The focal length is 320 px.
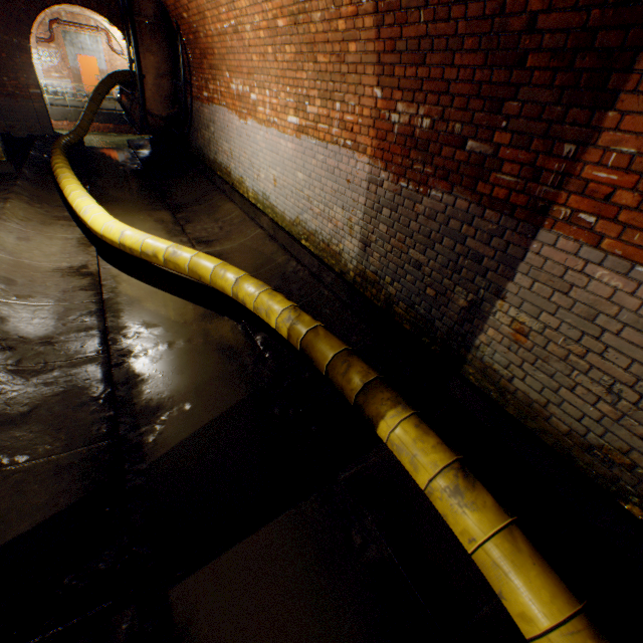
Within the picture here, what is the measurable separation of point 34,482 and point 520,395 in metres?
4.05

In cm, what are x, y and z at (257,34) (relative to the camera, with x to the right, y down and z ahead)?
(-99, -445, 499)

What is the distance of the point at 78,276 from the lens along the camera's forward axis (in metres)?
4.99

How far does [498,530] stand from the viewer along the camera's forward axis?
83.0 inches

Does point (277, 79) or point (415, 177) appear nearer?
point (415, 177)

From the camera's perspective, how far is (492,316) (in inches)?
114

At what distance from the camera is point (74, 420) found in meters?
3.01

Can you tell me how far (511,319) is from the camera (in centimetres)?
276

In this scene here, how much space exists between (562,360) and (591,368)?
0.61ft

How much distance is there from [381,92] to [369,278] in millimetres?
2041

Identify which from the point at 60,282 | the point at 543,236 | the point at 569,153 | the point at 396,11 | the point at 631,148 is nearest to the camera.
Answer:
the point at 631,148

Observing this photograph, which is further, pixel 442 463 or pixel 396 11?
pixel 396 11

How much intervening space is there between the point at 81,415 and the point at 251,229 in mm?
4707

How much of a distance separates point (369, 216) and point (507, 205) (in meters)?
1.75

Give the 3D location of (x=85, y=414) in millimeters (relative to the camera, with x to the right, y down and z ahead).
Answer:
(-2259, 891, 3082)

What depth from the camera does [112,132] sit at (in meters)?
21.6

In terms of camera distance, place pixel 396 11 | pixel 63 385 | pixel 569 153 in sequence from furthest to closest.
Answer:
1. pixel 63 385
2. pixel 396 11
3. pixel 569 153

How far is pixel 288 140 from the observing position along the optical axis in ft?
17.3

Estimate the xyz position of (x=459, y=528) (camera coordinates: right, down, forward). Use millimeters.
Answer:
(972, 1460, 2262)

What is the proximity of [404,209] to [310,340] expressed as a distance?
175cm

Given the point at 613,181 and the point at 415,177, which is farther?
the point at 415,177

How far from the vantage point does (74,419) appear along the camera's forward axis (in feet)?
9.91

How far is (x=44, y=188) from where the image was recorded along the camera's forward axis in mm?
7668
